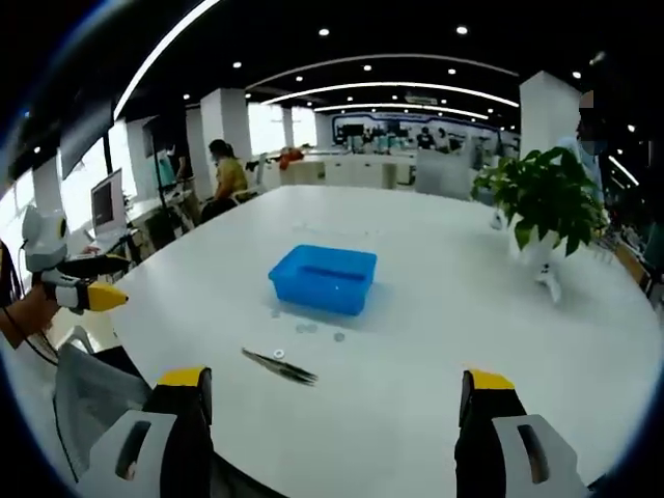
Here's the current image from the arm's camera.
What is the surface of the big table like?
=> It is plain white and looks smooth, with no obvious pattern.
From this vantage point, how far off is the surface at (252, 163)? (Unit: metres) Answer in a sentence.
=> The camera is separated from the surface at (252, 163) by 3.198 m.
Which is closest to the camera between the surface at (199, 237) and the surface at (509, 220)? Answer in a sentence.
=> Checking the surface at (199, 237) against the surface at (509, 220), the one with less depth is the surface at (509, 220).
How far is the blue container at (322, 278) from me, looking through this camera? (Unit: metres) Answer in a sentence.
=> The blue container at (322, 278) appears at a camera distance of 0.433 m.
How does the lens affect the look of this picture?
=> It is a wide fisheye-style view, with straight edges bending and the corners going dark.
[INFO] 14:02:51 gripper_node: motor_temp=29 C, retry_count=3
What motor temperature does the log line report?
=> The log line reports a motor temperature of 29 C.
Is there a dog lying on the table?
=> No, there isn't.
